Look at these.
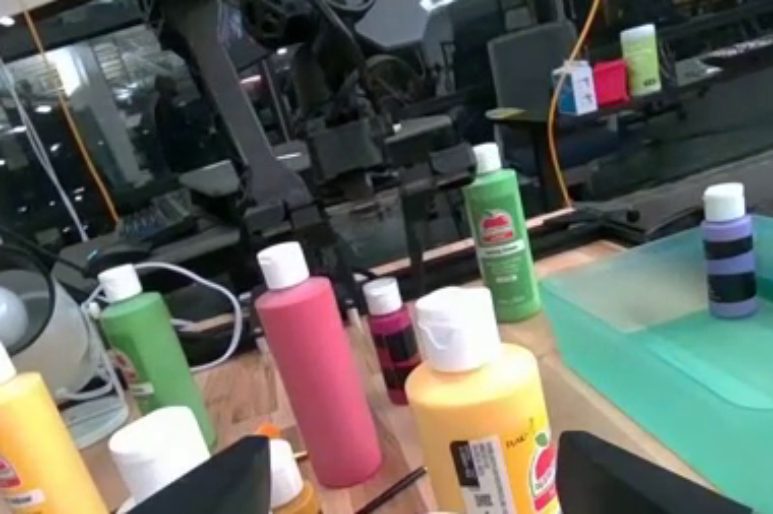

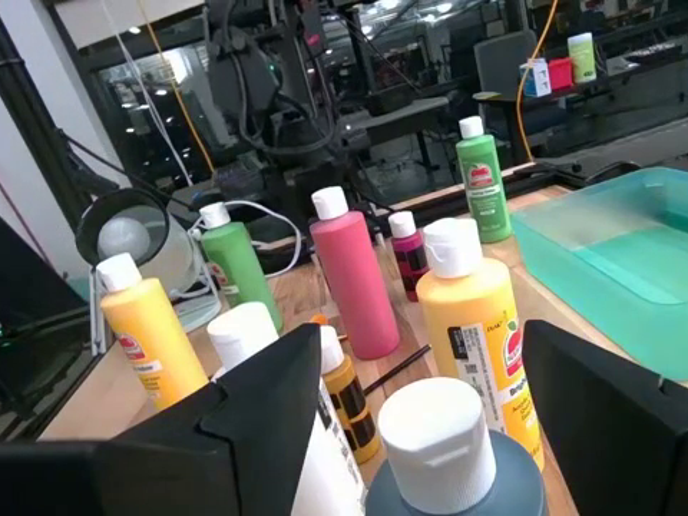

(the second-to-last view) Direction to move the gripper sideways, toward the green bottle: left.
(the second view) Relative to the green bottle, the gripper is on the right.
